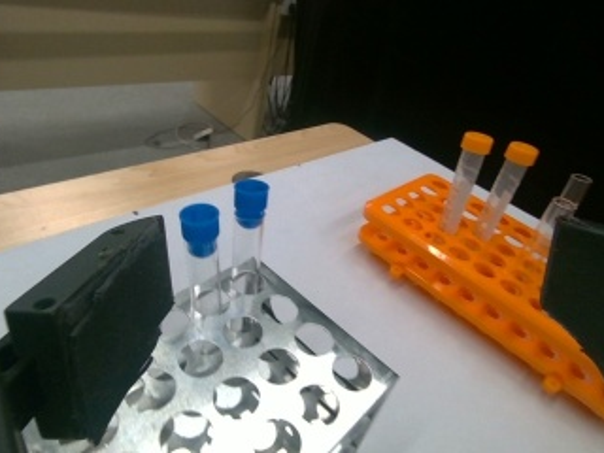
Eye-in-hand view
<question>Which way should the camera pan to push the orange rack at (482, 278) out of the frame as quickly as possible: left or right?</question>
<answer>Left</answer>
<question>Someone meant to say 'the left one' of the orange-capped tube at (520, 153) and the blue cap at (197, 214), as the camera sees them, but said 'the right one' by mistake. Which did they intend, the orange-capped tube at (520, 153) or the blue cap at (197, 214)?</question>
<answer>The blue cap</answer>
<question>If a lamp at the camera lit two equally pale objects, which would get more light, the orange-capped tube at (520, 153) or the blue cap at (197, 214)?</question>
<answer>The blue cap</answer>
